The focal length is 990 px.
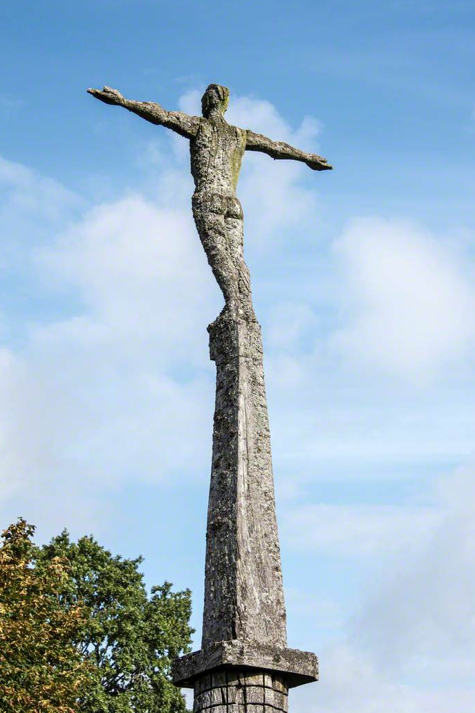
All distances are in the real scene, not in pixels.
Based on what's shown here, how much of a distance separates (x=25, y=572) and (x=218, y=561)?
1429cm

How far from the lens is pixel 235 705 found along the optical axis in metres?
7.69

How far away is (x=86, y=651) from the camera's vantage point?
3047 cm

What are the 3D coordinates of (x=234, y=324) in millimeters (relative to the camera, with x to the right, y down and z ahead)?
(-34, -313, 9594)

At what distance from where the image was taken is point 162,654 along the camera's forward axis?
103 ft

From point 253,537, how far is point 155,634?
79.1 feet

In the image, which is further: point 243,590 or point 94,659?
point 94,659

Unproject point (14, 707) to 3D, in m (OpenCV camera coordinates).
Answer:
(-4.51, 7.07, 19.88)

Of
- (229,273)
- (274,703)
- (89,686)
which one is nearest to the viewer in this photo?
(274,703)

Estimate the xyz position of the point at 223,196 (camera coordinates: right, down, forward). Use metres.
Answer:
(-0.15, -1.70, 10.47)

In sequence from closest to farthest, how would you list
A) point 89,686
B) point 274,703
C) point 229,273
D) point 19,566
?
point 274,703 → point 229,273 → point 19,566 → point 89,686

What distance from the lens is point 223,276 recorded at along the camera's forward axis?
10000mm

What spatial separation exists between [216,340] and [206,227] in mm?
1314

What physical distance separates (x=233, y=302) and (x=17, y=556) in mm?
15718

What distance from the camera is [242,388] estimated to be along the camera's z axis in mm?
9211

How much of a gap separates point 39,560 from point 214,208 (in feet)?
74.5

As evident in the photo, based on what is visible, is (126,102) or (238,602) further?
(126,102)

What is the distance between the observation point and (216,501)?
882cm

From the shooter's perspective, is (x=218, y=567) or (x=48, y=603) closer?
(x=218, y=567)

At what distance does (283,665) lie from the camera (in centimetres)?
792

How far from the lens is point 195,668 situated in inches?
317

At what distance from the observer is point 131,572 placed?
3211 centimetres

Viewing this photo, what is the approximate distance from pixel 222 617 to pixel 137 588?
80.8ft
